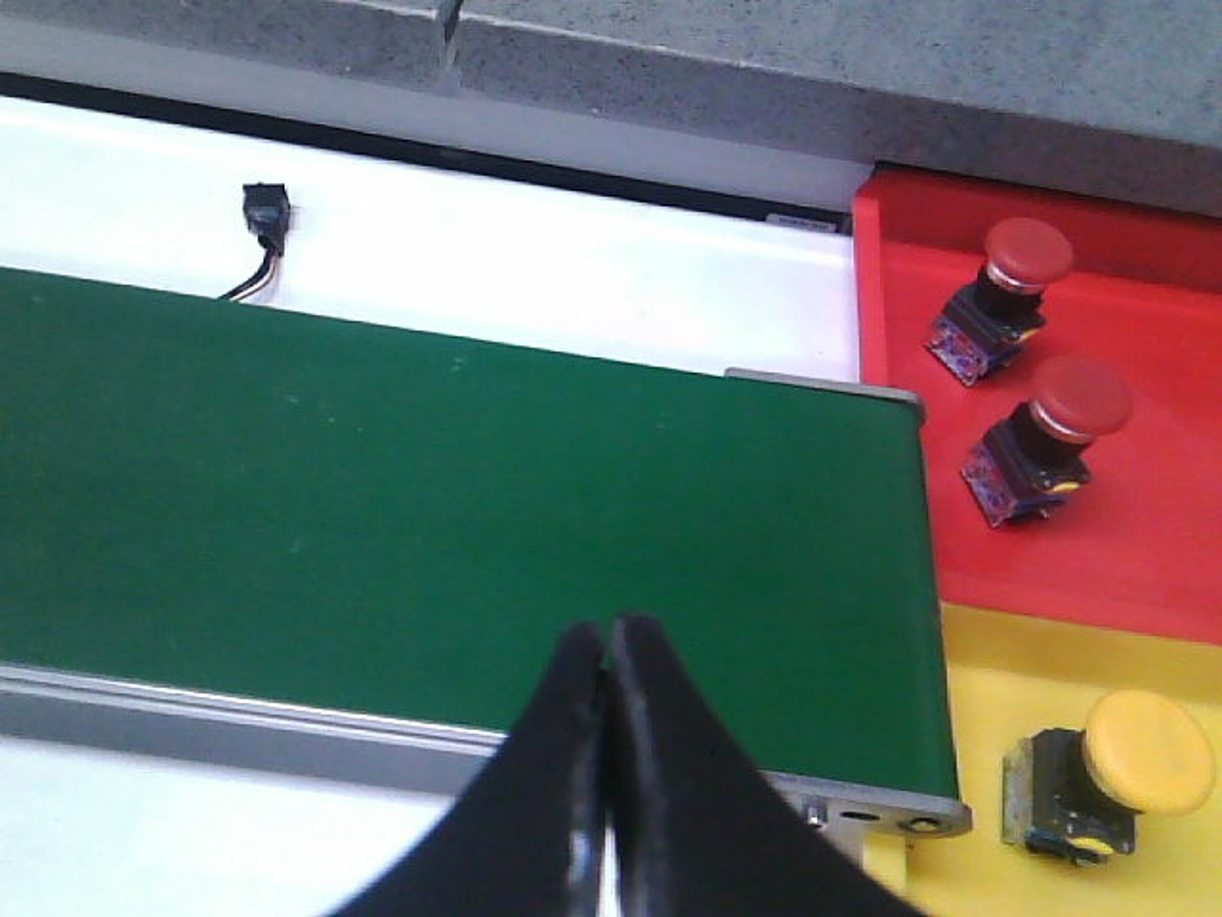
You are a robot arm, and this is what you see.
If this photo were flipped top-to-bottom, on which side would the red button at 1028,249 appear, left or right?

right

A list sorted from nearest to farthest from the camera puts the red button at 1028,249 before the yellow button at 1148,755. Is that order correct or wrong?

wrong

